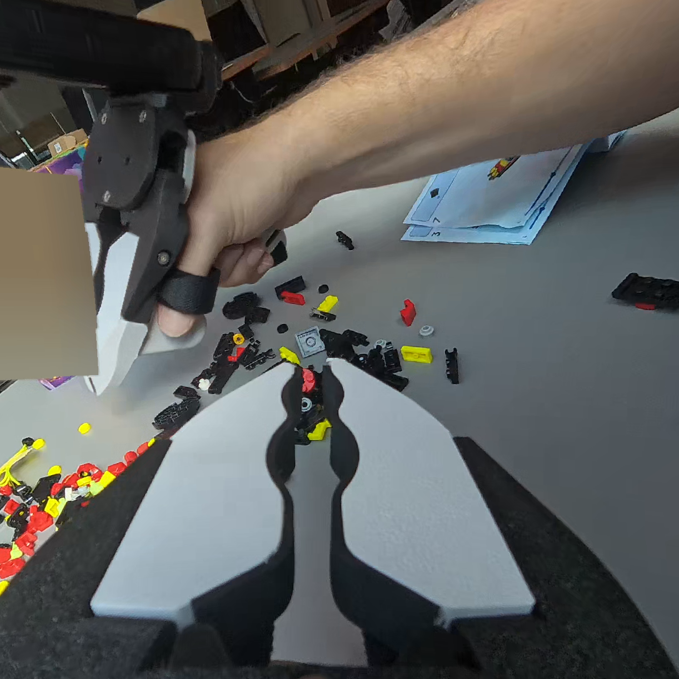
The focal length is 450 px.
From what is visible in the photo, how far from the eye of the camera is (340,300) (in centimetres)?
33.0

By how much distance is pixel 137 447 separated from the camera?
10.74 inches

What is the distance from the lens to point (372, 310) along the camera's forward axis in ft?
1.00

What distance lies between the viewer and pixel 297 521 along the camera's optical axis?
0.19m

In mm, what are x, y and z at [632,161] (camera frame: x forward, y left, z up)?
(341, -202, 118)

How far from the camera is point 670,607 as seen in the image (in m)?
0.13

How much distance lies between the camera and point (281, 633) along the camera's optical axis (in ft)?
0.50

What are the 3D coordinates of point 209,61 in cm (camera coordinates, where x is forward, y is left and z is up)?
(23.8, 6.5, 13.3)

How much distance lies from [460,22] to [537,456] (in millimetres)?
216

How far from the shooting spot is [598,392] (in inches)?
7.70

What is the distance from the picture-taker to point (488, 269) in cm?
29.7

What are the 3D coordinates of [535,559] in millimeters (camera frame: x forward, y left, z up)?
(67, -30, -35)

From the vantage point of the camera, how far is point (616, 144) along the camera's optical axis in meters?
0.37
